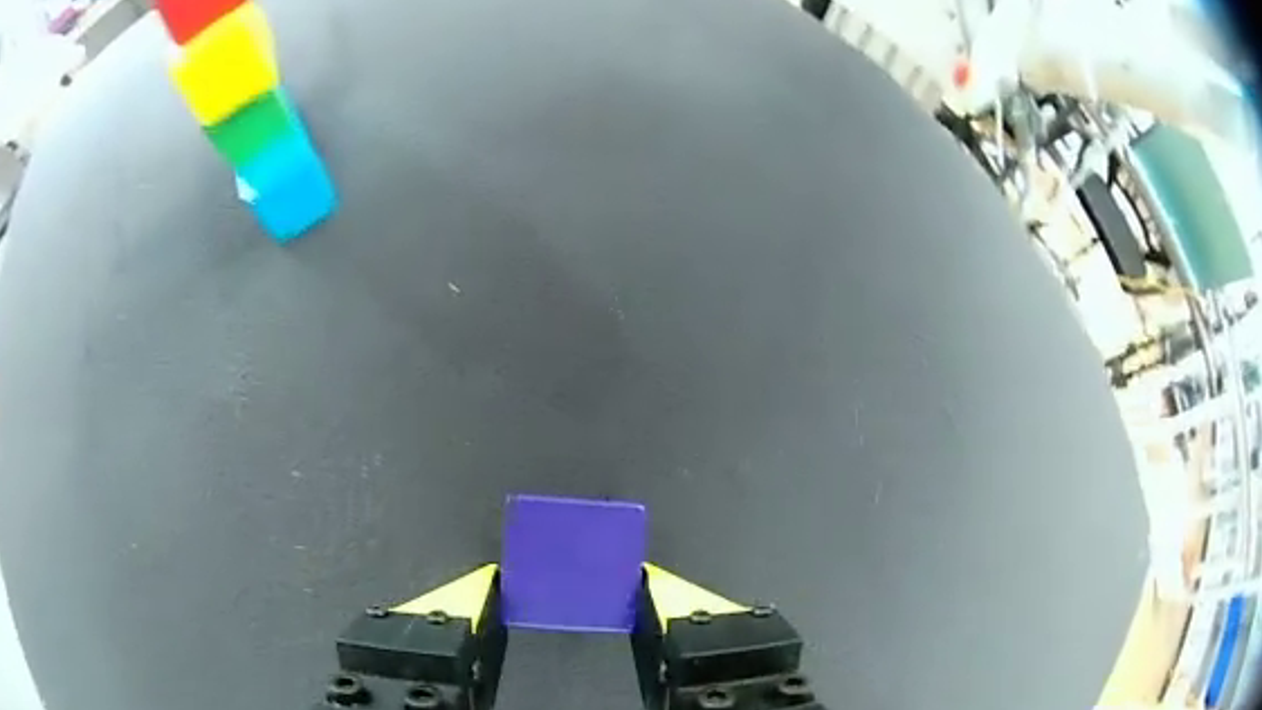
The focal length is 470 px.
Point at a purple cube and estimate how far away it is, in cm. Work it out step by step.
Location: (573, 562)
Opposite edges: (501, 559), (640, 570)
Span in pixels = √((640 - 501)² + (570 - 559)²) = 139 px
Real span ≈ 3.0 cm
Distance = focal length · real span / span in pixels = 470 · 3.0 / 139 = 10.1 cm
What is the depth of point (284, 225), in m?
0.154
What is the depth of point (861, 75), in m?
0.205
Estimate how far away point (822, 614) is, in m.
0.128
